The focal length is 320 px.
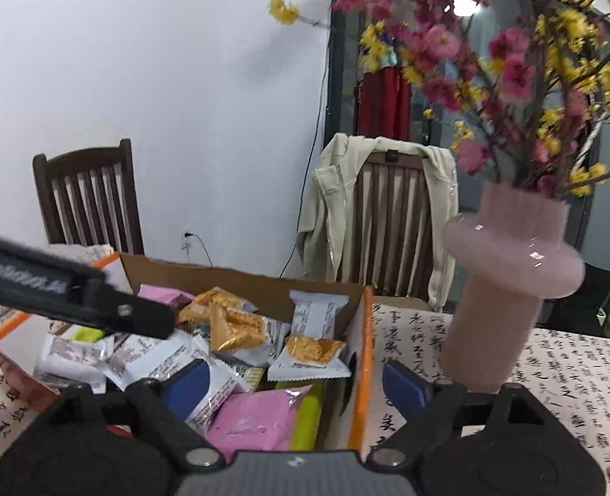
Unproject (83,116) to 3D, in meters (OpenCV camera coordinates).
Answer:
(-0.675, -0.436, 0.750)

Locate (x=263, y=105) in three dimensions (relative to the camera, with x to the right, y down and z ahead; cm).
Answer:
(-20.5, -74.2, 151.5)

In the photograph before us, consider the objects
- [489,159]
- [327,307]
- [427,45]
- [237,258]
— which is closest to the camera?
[427,45]

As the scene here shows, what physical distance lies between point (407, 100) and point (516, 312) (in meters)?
1.04

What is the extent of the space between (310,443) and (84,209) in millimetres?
949

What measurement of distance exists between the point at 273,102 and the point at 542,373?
158.6 centimetres

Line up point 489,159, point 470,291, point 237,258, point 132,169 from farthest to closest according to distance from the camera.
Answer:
point 237,258 > point 132,169 > point 470,291 > point 489,159

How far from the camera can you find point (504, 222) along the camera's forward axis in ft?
0.73

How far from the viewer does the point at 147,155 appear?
109.3 centimetres

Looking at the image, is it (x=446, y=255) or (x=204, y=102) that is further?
(x=204, y=102)

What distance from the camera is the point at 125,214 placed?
0.98m

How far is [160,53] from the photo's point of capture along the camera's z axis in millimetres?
1014

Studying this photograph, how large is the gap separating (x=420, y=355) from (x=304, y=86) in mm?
1519

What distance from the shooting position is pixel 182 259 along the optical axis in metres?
1.44

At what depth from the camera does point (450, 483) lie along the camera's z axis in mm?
40

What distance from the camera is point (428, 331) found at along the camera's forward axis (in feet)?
1.15

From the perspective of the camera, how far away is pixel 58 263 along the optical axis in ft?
0.26

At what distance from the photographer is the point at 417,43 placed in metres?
0.19

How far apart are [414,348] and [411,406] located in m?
0.24

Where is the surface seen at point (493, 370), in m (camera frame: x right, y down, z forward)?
(0.180, 0.109, 0.246)

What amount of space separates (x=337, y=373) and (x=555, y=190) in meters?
0.24

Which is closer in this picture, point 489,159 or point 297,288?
point 489,159

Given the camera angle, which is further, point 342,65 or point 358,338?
point 342,65
